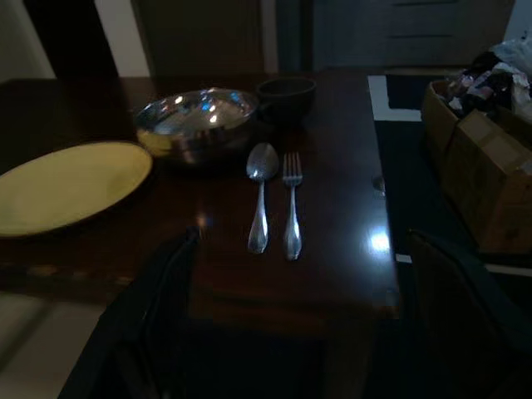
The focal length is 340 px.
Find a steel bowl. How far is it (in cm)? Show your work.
Location: (204, 133)
Opposite edges: (138, 138), (256, 118)
Apparent span = √((256 − 138)² + (138 − 118)²) = 120 px
Real span ≈ 15.4 cm
Distance from the camera = focal length × real span ÷ apparent span = 340 × 15.4 ÷ 120 = 43.6 cm
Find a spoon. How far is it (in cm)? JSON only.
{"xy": [263, 160], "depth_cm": 43.6}
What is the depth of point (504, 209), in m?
1.013
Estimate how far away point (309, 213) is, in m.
0.364
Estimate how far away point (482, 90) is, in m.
1.275
